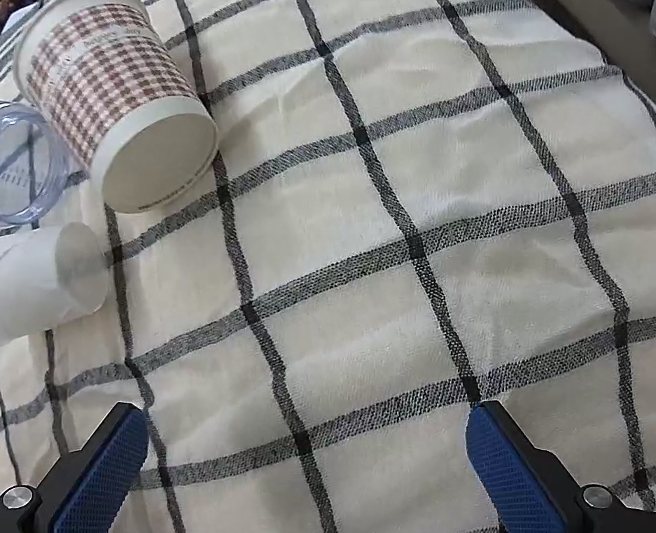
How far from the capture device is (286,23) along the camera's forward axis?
18.5 centimetres

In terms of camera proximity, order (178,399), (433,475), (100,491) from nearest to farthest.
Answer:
(100,491)
(433,475)
(178,399)

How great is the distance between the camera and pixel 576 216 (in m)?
0.133

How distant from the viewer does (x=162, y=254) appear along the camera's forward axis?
172 mm

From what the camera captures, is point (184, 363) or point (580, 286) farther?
point (184, 363)

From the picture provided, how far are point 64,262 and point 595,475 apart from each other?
20.8 centimetres

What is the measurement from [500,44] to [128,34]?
0.152 metres

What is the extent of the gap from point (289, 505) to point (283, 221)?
104mm

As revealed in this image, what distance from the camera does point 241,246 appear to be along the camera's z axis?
163 mm

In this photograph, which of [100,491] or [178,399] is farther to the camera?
[178,399]

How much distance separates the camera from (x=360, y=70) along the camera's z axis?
0.168 meters

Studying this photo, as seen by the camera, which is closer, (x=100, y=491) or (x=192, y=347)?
(x=100, y=491)

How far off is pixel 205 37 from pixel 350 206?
0.418 ft

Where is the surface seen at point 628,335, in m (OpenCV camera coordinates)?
(0.103, 0.022, 0.120)

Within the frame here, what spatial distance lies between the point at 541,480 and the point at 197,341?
0.128m

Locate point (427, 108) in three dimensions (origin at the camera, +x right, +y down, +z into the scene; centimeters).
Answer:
(3.9, -6.1, 15.7)

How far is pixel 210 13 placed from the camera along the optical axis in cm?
20.0

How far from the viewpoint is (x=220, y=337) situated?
0.156 meters

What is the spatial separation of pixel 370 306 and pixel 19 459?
0.198m

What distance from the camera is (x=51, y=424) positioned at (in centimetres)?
16.6

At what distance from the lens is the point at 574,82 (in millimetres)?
145

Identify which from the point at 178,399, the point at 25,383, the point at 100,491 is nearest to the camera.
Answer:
the point at 100,491

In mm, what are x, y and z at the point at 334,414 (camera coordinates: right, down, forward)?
(2, 49, 139)
